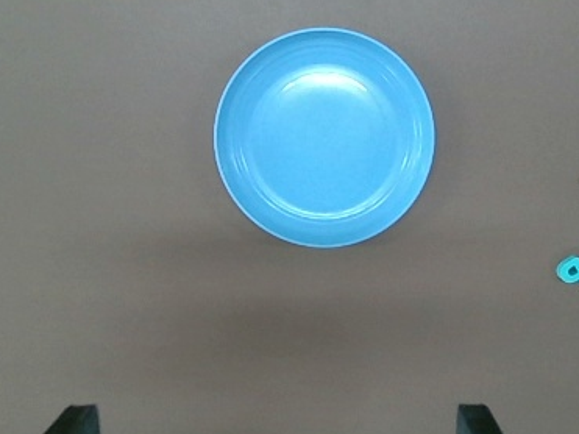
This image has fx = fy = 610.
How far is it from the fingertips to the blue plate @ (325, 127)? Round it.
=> about 0.41 meters
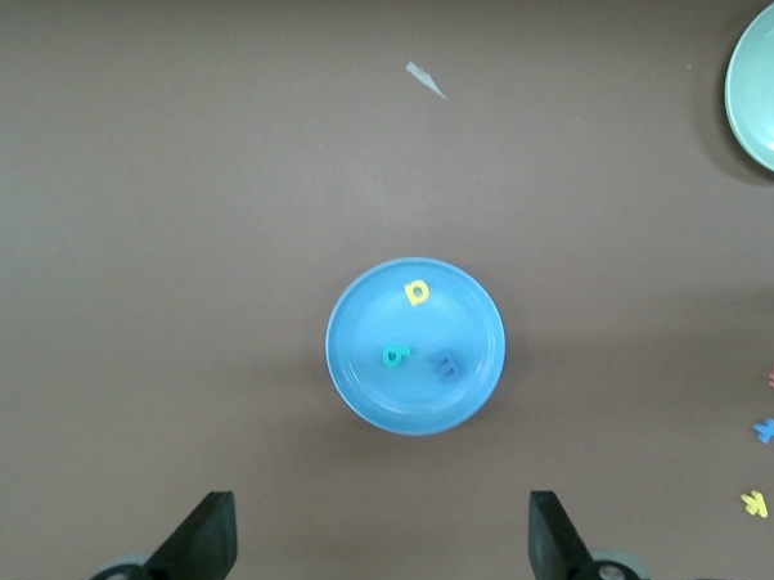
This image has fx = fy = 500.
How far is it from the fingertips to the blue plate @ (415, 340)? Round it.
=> about 0.41 meters
